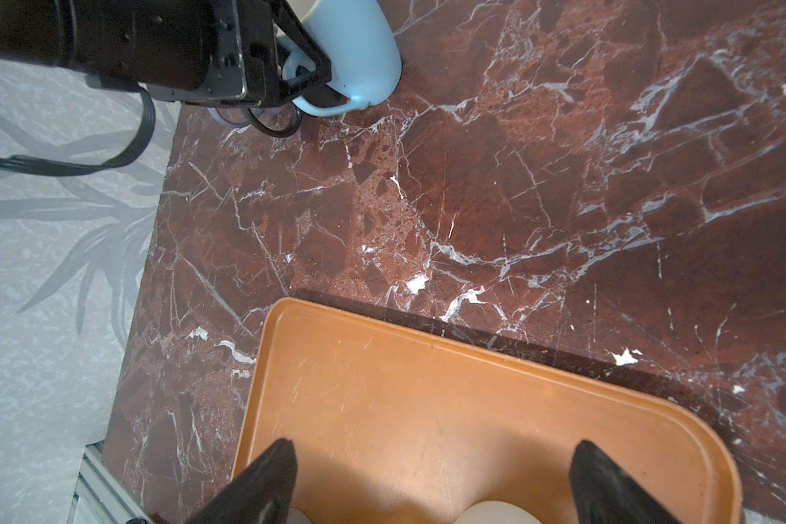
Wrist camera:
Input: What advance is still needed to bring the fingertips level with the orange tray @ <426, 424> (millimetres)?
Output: 106 millimetres
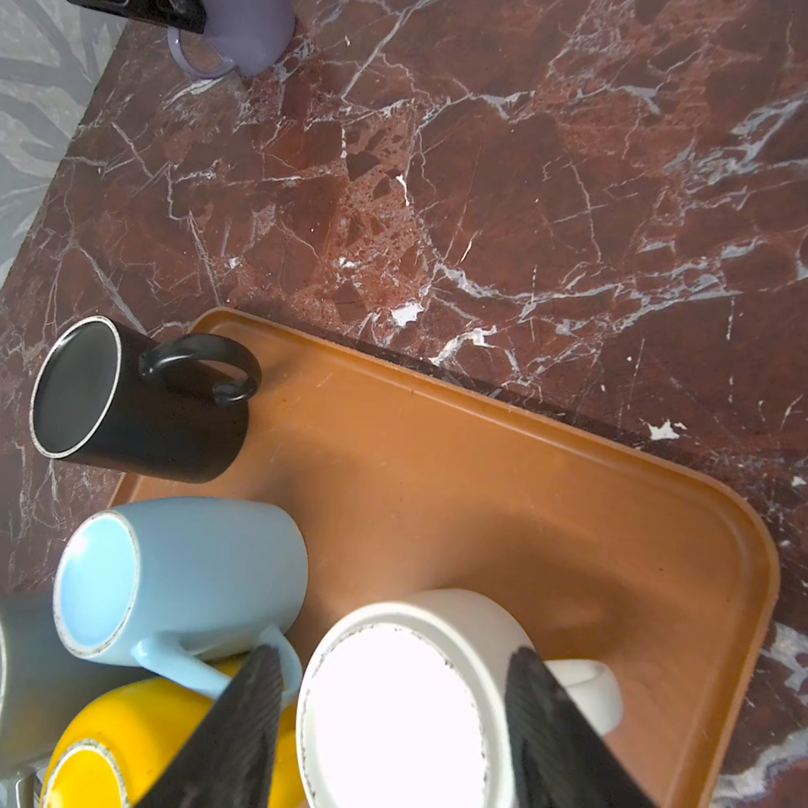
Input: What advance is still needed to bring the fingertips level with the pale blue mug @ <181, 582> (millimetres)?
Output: 89 millimetres
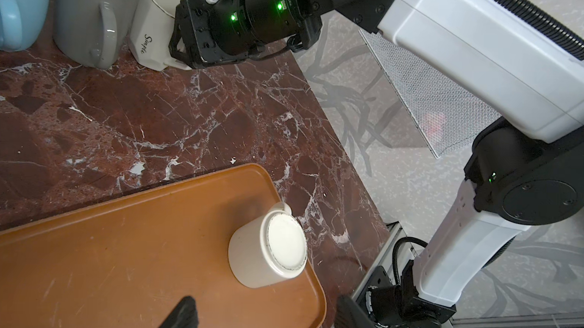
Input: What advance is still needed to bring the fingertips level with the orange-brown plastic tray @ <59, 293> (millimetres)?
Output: 101 millimetres
